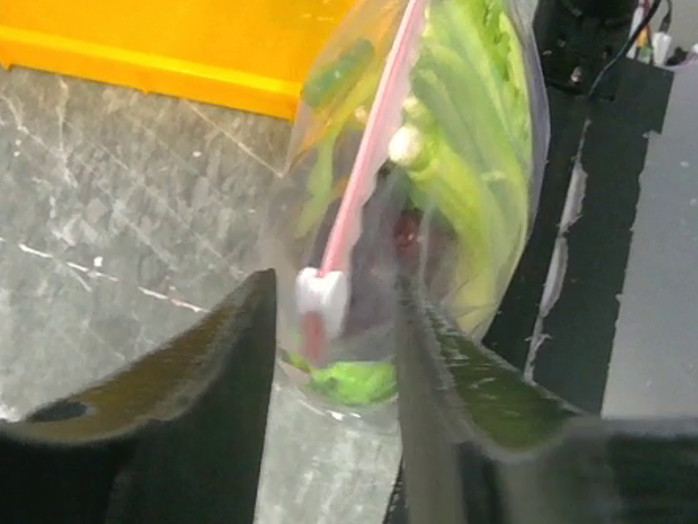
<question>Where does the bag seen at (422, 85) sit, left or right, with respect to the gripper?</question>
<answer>Right</answer>
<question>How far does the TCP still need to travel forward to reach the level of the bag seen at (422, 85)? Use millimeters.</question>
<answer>86 mm</answer>
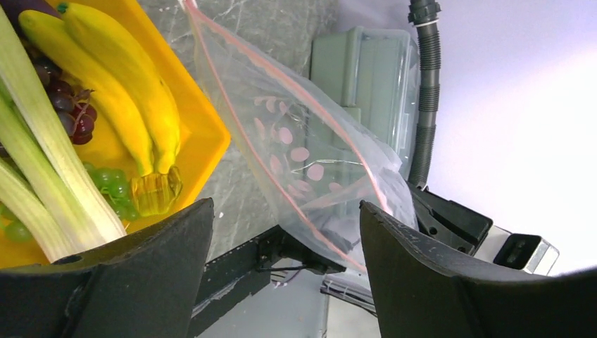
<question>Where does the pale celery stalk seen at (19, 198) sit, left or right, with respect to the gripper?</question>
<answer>Left</answer>
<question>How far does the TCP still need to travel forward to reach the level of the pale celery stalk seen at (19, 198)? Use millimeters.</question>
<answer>35 mm</answer>
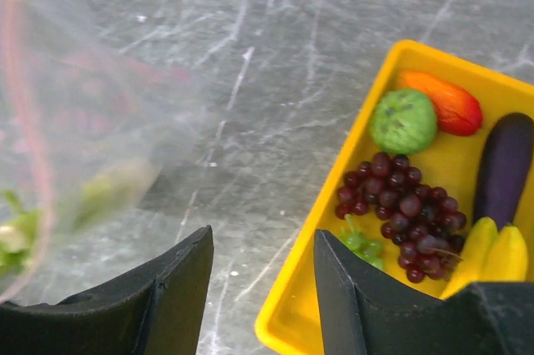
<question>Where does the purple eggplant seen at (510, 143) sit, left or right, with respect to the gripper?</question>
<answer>Right</answer>
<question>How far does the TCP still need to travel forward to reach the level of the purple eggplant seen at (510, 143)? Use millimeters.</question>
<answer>209 mm</answer>
